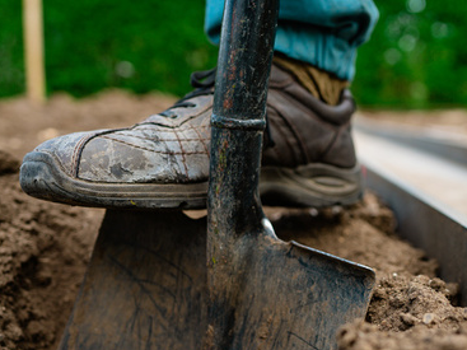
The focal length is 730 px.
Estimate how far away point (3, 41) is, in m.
3.252
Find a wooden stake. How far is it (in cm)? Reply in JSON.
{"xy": [33, 38], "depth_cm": 237.6}
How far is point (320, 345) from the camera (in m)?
0.504
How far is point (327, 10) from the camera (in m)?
0.635
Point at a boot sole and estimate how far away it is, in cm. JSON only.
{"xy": [190, 195], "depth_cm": 57.0}
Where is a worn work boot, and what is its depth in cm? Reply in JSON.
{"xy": [186, 155], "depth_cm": 57.1}
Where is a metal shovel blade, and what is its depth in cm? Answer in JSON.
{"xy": [177, 337], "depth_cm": 57.7}
